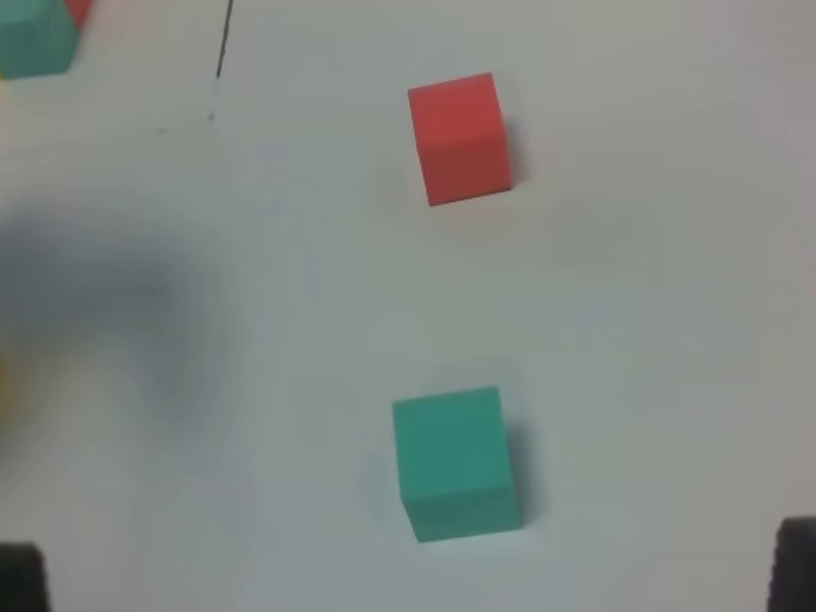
Query: Estimate the teal block located at column 455, row 461's real width, not how big it looks in the image.
Result: 4 cm
Query: Estimate the red block located at column 458, row 135's real width, not how big it looks in the image.
Result: 4 cm
Query: What distance separates the red block located at column 458, row 135 from the teal block located at column 455, row 461?
Result: 17 cm
Query: Work out whether the teal block located at column 455, row 461 or the red block located at column 458, row 135 is the more distant one.
Result: The red block
